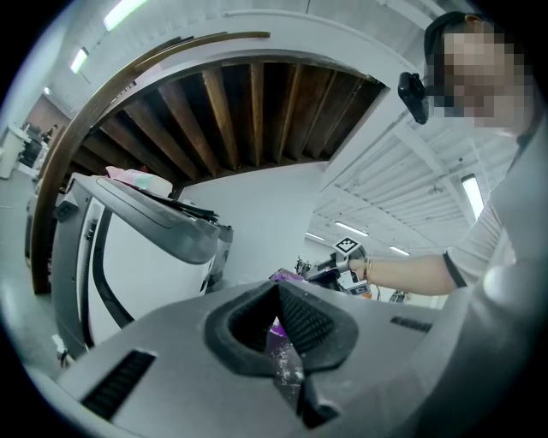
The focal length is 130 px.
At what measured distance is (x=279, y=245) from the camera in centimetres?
153.0

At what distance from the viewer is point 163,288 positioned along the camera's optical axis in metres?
0.251

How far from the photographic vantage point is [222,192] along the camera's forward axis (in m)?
1.544

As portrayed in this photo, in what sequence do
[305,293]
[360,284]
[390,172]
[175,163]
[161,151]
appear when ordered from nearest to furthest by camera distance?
1. [305,293]
2. [360,284]
3. [161,151]
4. [175,163]
5. [390,172]

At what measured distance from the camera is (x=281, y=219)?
158.3 cm

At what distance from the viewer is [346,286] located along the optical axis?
0.273 meters

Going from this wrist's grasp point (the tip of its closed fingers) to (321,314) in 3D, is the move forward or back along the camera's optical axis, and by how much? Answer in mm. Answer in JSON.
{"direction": "back", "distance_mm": 51}

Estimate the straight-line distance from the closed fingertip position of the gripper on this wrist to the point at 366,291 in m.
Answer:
0.299

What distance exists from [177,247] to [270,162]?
158.5 centimetres

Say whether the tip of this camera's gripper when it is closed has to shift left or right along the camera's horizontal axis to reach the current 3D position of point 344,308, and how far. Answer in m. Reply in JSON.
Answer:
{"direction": "right", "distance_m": 0.031}

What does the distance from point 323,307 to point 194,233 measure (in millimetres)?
401

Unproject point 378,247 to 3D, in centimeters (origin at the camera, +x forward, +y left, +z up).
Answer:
(403.0, -385.6, -114.8)

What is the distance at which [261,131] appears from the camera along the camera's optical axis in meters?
1.121

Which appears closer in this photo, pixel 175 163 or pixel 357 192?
pixel 175 163

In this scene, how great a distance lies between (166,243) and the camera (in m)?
0.268

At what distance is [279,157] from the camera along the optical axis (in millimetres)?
1533

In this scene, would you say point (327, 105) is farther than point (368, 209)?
No

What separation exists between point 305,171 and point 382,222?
2.898 meters

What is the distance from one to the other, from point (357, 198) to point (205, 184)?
287.1 cm

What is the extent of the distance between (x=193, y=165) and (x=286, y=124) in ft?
3.726

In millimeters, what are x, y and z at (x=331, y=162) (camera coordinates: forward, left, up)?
(1634, -788, 752)

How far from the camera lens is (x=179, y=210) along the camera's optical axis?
418 mm

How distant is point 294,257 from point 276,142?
1.340 meters

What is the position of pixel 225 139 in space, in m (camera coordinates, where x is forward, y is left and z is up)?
(1.021, 0.443, 0.704)

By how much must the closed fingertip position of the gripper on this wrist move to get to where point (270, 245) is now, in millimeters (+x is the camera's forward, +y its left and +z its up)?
(1401, 64, -290)

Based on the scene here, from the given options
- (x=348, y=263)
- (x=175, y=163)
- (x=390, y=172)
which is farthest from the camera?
(x=390, y=172)
